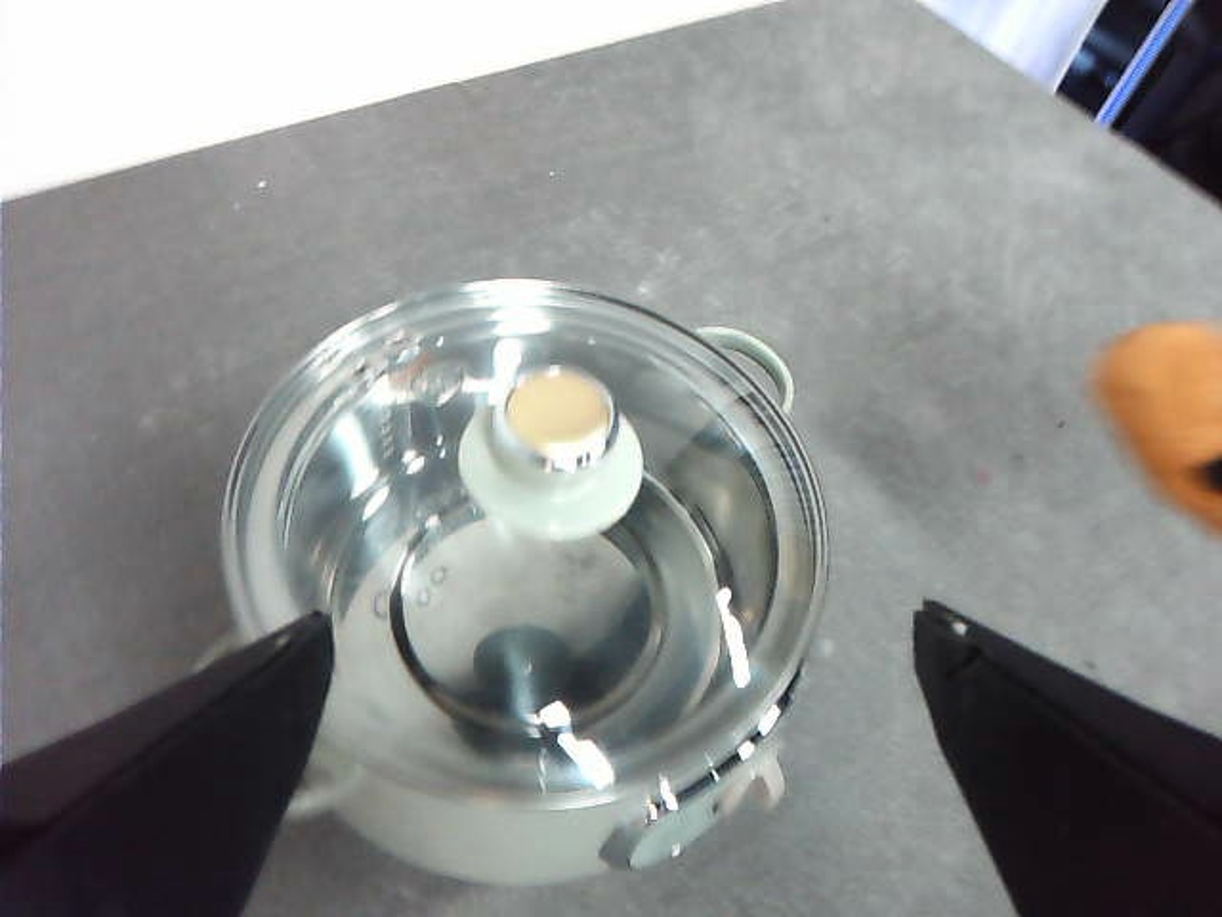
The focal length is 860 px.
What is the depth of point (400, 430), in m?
0.406
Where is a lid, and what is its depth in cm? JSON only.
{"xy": [526, 554], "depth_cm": 47.7}
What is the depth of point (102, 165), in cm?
62.3
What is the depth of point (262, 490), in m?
0.340
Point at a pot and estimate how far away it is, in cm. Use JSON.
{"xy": [556, 805], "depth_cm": 29.3}
